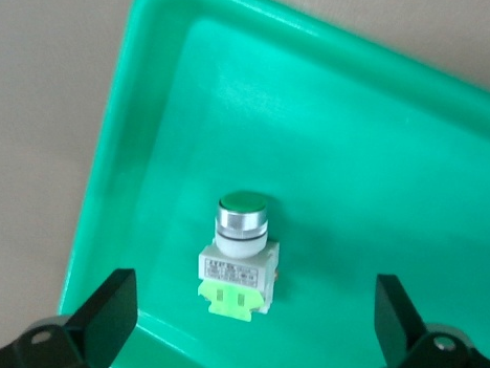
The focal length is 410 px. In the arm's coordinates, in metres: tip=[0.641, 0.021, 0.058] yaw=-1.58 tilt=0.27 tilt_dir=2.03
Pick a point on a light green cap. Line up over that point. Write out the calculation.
Light green cap: at (239, 251)
Spot straight below the gripper: (291, 230)
Error right in the picture ≈ -0.021 m
Error up in the picture ≈ -0.001 m
Picture right, in the arm's axes = (cos(yaw), sin(yaw)) = (cos(-1.58), sin(-1.58)) = (-0.009, -1.000)
Picture up, in the arm's axes = (-sin(yaw), cos(yaw)) = (1.000, -0.009)
Move = error right × picture right + error up × picture up = -0.021 × (-0.009, -1.000) + (-0.001) × (1.000, -0.009) = (-0.001, 0.021) m
New position = tip + move = (0.641, 0.021) + (-0.001, 0.021) = (0.640, 0.042) m
Length of the move = √((-0.001)² + 0.021²) = 0.021 m
Lined up before the move (within 0.02 m)? 0.021 ≥ 0.02, so no
